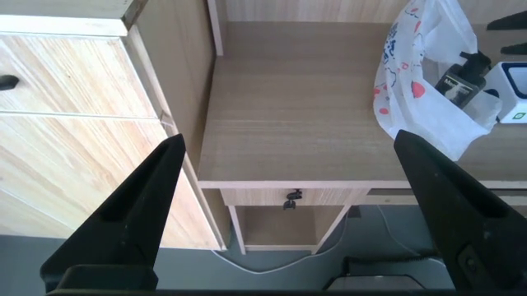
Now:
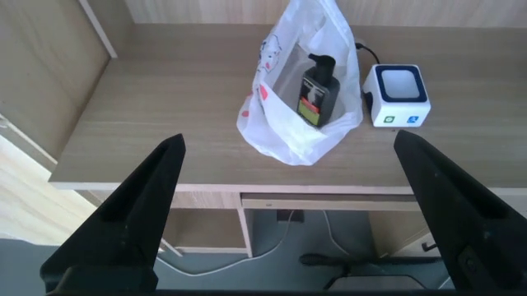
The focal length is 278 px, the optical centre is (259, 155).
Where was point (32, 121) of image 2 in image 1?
[182, 119]
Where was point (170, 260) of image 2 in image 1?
[234, 258]
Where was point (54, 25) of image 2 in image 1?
[194, 23]
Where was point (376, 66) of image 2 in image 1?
[502, 63]
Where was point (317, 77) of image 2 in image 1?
[466, 75]
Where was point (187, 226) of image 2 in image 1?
[253, 224]
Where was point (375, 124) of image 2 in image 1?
[503, 121]
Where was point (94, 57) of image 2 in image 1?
[208, 55]
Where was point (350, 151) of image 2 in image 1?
[483, 147]
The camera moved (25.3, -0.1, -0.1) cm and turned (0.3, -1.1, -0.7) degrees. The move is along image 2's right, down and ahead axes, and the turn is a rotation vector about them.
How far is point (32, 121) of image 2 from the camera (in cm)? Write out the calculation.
Match in image 1: (182, 119)
Lens distortion: small
Without the rotation = (182, 119) rotated by (-0.3, 1.1, 0.7) degrees = (188, 120)
Shift in x = 188 - 32 = 156 px
Pixels from centre = 188 - 259 = -71 px
Depth = (focal length · move right - pixels from centre · move ahead) / shift = (278 · 25.3 - (-71) · (-0.1)) / 156 = (7033.4 - 7.1) / 156 = 7026.3 / 156 = 45.0 cm
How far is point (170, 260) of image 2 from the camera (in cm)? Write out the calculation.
Match in image 1: (234, 258)
Lens distortion: small
Without the rotation = (234, 258) rotated by (-0.3, 1.1, 0.7) degrees = (238, 259)
Shift in x = 238 - 170 = 68 px
Pixels from centre = 238 - 259 = -21 px
Depth = (focal length · move right - pixels from centre · move ahead) / shift = (278 · 25.3 - (-21) · (-0.1)) / 68 = (7033.4 - 2.1) / 68 = 7031.3 / 68 = 103.4 cm
